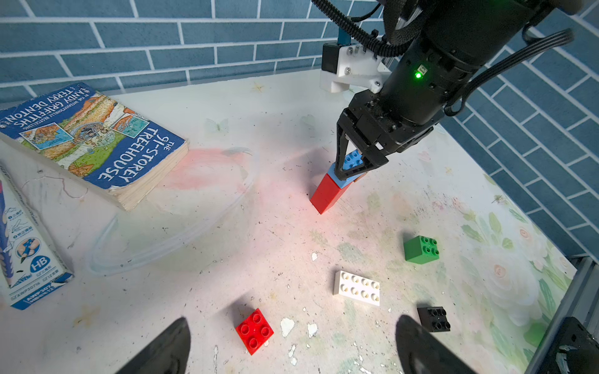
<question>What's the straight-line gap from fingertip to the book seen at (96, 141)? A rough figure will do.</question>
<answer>36cm.</answer>
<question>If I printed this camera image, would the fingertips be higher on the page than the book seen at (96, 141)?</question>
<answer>No.</answer>
